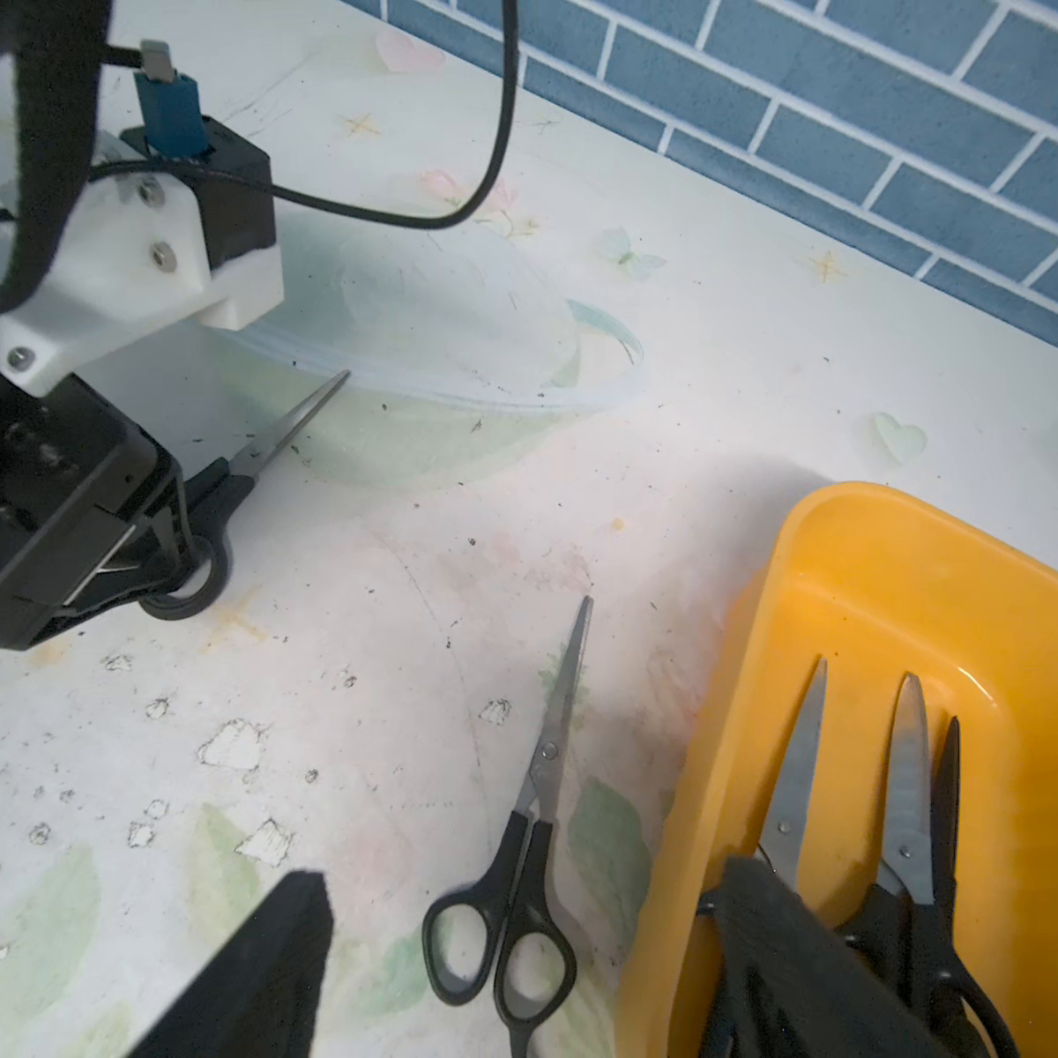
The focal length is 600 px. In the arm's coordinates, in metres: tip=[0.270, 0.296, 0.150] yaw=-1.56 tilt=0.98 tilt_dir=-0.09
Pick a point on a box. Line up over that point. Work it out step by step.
Box: at (935, 585)
Going straight down, the gripper lands at: (453, 892)
Offset right in the image ≈ 0.210 m
Offset up in the image ≈ 0.116 m
Image right, in the arm's axes = (cos(yaw), sin(yaw)) = (cos(-1.56), sin(-1.56)) = (0.011, -1.000)
Image up, in the arm's axes = (-sin(yaw), cos(yaw)) = (1.000, 0.011)
Move = offset right * image right + offset up * image up = 0.210 * (0.011, -1.000) + 0.116 * (1.000, 0.011) = (0.118, -0.209) m
New position = tip + move = (0.270, 0.296) + (0.118, -0.209) = (0.388, 0.087) m
Length of the move = sqrt(0.118^2 + (-0.209)^2) = 0.240 m
Lined up before moving (within 0.02 m)? 0.240 >= 0.02, so no
